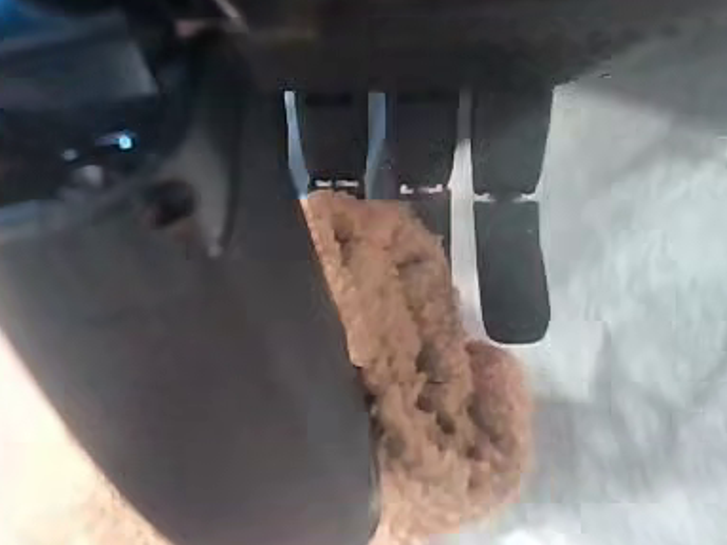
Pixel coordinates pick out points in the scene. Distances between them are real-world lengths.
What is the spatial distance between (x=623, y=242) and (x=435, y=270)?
0.41m

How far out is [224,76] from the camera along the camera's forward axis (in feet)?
0.20

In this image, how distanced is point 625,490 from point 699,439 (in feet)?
0.21

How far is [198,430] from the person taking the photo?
0.07 m

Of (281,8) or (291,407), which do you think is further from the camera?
(291,407)

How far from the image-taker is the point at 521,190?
0.12 meters

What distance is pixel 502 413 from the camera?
10.9cm

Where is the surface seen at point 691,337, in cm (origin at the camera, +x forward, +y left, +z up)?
(42.6, -24.3, -4.7)

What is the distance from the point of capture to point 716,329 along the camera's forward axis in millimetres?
417

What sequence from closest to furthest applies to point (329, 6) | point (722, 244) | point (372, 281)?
point (329, 6), point (372, 281), point (722, 244)

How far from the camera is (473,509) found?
0.11 m

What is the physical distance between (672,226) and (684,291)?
0.05 meters

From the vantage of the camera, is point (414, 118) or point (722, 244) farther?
point (722, 244)

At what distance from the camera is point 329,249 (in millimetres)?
102

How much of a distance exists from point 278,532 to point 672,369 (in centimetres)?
42.0

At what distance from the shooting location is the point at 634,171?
483 mm

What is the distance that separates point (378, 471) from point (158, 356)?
0.05 m

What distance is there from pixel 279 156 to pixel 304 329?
0.074ft

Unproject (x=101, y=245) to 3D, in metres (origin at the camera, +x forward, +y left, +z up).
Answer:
(0.055, 0.025, 0.003)

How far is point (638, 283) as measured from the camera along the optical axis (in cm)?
46.0

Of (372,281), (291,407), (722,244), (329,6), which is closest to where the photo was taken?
(329,6)

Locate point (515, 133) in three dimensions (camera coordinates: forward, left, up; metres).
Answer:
(0.109, -0.029, 0.027)

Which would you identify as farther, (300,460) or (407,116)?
(407,116)
